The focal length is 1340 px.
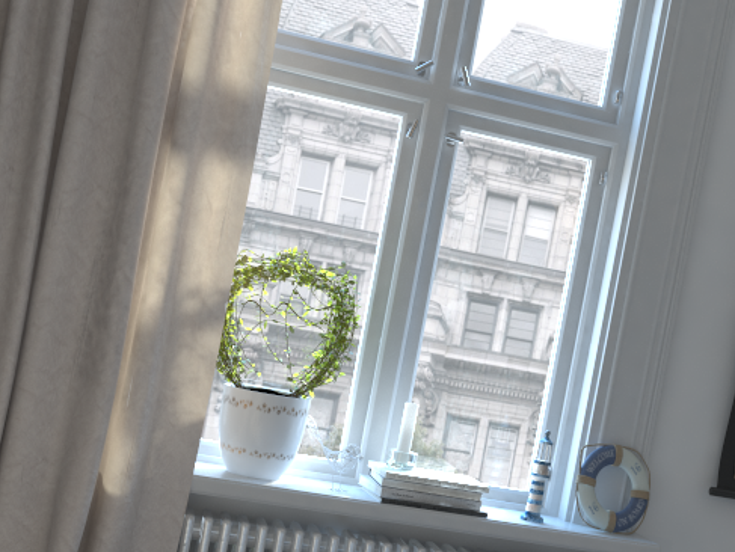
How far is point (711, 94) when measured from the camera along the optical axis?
3491 millimetres

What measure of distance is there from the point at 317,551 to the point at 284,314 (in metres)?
0.59

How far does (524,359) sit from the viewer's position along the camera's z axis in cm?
356

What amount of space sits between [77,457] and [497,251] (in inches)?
48.2

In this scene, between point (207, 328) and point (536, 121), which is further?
point (536, 121)

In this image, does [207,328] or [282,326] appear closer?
[207,328]

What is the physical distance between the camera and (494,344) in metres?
3.55

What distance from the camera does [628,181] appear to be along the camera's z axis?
348cm

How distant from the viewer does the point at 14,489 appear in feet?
9.72

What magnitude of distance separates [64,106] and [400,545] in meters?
1.28

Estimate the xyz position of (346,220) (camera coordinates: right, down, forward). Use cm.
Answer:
(-5, -14, 349)

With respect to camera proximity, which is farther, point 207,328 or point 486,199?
point 486,199

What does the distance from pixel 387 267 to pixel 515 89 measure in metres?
0.58

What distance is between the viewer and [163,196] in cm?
305

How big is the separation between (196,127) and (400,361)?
0.82 metres

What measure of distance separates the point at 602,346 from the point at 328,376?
2.37ft

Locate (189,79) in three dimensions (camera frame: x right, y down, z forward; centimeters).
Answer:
(-39, -43, 305)

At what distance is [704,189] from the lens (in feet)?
11.5

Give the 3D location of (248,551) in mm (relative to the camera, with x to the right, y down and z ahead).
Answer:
(-296, 683, 3320)

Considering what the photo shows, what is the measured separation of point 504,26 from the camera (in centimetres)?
356

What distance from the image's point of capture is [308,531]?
10.7ft
